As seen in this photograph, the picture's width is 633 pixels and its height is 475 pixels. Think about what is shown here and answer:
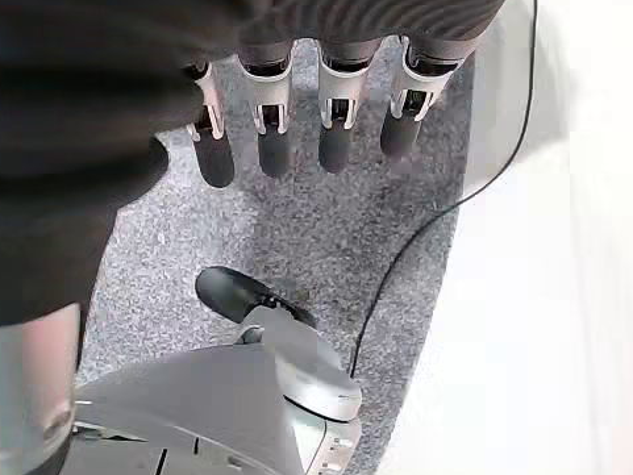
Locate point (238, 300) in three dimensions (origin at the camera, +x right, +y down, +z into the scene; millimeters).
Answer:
(-112, 91, 590)

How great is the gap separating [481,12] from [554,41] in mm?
829

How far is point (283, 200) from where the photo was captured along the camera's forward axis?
2.175ft

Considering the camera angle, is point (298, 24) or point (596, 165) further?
point (596, 165)

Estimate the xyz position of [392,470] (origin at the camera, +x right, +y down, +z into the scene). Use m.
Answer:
(0.119, 0.364, 0.642)

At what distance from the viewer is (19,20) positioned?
0.043 meters

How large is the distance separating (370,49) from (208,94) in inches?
2.06

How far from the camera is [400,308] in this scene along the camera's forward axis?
26.50 inches

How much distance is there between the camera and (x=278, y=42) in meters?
0.112

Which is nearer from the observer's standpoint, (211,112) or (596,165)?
(211,112)

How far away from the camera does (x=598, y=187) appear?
766mm

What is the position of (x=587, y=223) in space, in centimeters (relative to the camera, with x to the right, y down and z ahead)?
(47.2, -2.4, 75.6)

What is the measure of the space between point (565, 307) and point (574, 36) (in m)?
0.480

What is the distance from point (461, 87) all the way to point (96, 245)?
0.769 m

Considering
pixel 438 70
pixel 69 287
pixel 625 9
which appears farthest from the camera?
pixel 625 9

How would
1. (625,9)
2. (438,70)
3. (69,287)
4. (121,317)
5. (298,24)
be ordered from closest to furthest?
(69,287)
(298,24)
(438,70)
(121,317)
(625,9)

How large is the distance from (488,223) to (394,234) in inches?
6.65

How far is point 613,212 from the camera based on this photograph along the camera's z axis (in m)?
0.767

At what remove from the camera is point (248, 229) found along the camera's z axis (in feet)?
2.128

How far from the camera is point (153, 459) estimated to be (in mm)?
136

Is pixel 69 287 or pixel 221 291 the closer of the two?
pixel 69 287

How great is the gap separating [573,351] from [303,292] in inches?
18.61

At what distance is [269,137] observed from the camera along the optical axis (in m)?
0.177
